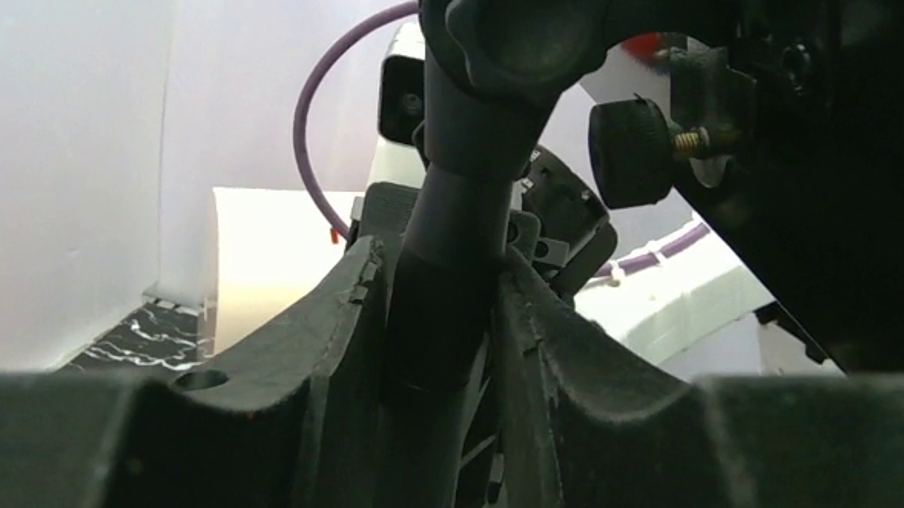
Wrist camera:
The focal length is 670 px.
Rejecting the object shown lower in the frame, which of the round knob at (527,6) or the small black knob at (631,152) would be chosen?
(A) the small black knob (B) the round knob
B
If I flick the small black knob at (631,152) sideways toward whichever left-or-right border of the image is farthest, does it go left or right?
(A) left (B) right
A
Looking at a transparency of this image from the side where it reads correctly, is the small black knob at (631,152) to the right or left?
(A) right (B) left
A
